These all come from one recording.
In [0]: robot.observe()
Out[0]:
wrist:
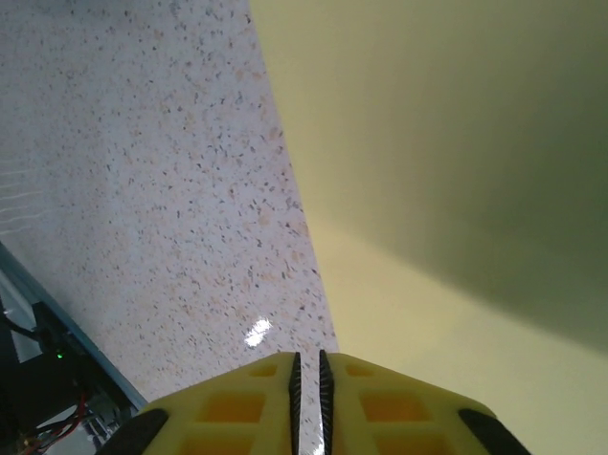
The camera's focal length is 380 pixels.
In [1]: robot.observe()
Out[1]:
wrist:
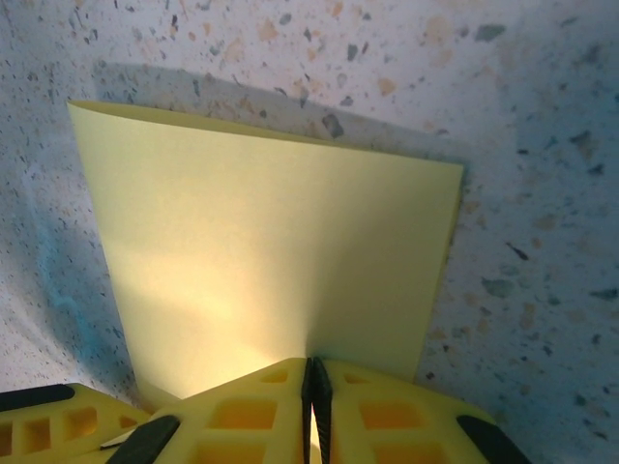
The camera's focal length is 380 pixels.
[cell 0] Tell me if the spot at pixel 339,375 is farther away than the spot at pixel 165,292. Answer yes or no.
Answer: No
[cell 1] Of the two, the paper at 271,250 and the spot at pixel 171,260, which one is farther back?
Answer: Looks like the spot at pixel 171,260.
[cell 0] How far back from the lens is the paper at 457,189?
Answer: Roughly 10.2 cm from the viewpoint.
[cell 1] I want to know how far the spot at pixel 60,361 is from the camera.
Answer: It's about 19.1 cm away.
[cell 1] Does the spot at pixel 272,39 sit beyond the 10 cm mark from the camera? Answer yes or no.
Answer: No
